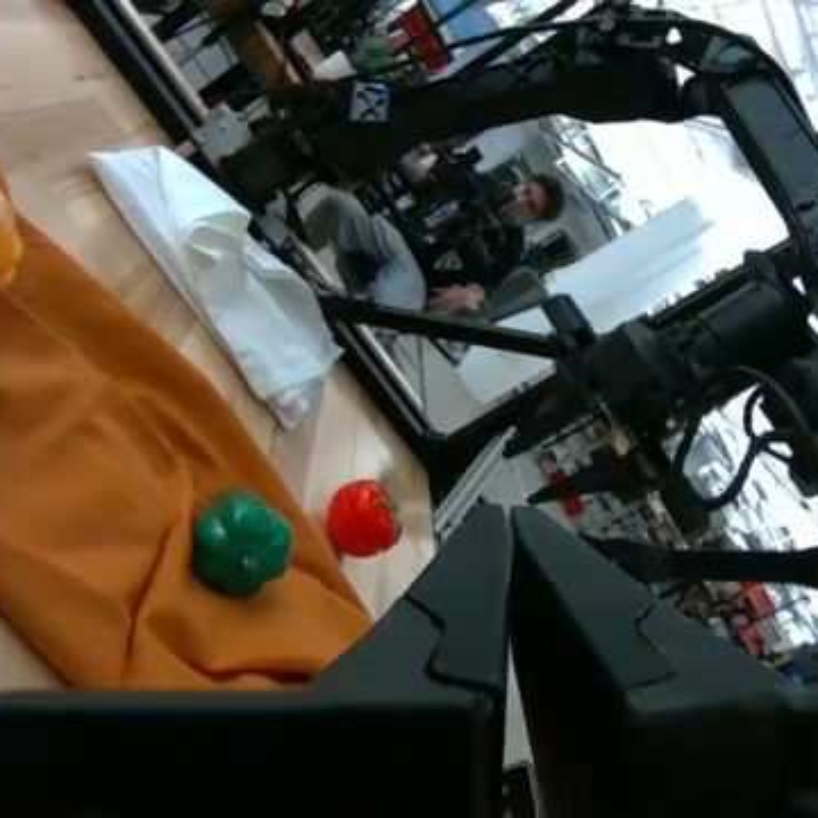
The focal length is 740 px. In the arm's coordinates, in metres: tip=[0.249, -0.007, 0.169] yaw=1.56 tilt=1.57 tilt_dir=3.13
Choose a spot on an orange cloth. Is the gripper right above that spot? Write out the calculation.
Orange cloth: at (42, 428)
Going straight down, the gripper lands: left of the image
Offset right in the image ≈ -0.054 m (measured in the arm's xy plane; from this camera angle, the point appears right of the landing spot)
Offset up in the image ≈ 0.190 m
Image right, in the arm's axes = (cos(yaw), sin(yaw)) = (cos(1.56), sin(1.56)) = (0.011, 1.000)
Image up, in the arm's axes = (-sin(yaw), cos(yaw)) = (-1.000, 0.011)
Move = offset right × image right + offset up × image up = -0.054 × (0.011, 1.000) + 0.190 × (-1.000, 0.011) = (-0.191, -0.052) m
New position = tip + move = (0.249, -0.007) + (-0.191, -0.052) = (0.058, -0.059) m
Distance to move = √((-0.191)² + (-0.052)²) = 0.198 m
Lined up (within 0.02 m)? 0.198 ≥ 0.02, so no
